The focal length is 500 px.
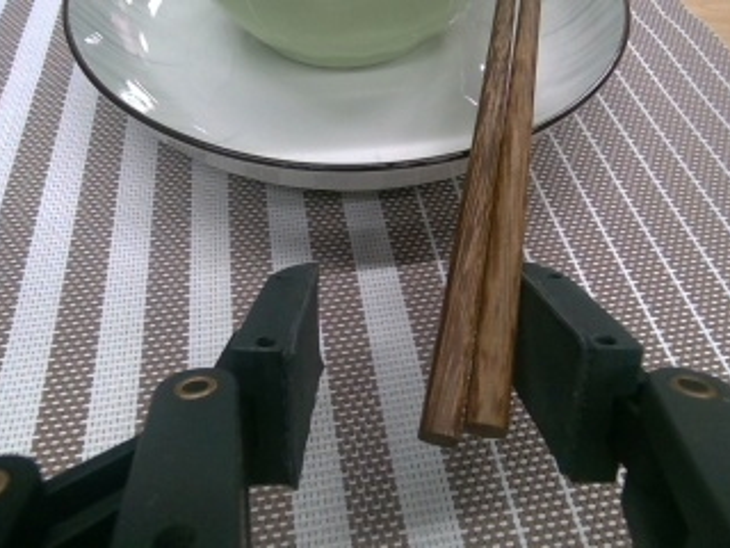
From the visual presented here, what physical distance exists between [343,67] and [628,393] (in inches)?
5.47

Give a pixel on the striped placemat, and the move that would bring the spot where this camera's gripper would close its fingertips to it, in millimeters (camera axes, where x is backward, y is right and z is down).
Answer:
(51, 300), offset (-17, -92, 0)

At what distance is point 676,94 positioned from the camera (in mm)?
181

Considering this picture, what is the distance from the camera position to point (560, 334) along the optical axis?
0.247ft

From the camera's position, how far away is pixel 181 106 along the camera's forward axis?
15.6 cm

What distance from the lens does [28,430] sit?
0.367ft

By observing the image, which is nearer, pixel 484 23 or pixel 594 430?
pixel 594 430

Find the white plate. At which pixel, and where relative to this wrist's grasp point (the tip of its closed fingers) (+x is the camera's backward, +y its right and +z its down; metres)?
(224, 97), offset (-0.050, -0.056, -0.066)

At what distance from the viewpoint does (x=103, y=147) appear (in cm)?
16.1

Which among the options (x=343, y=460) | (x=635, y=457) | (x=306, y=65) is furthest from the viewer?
(x=306, y=65)

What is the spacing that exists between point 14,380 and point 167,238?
0.05m

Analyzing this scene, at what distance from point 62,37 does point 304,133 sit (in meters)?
0.12

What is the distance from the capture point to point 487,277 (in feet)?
0.28

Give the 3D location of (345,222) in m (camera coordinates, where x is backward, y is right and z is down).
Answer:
(-0.146, -0.006, -0.015)

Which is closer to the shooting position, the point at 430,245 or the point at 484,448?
the point at 484,448

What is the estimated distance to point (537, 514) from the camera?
105mm

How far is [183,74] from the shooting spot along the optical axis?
0.551 ft

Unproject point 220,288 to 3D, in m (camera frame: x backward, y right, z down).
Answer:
(-0.133, -0.039, 0.004)

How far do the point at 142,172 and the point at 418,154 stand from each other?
0.09 meters
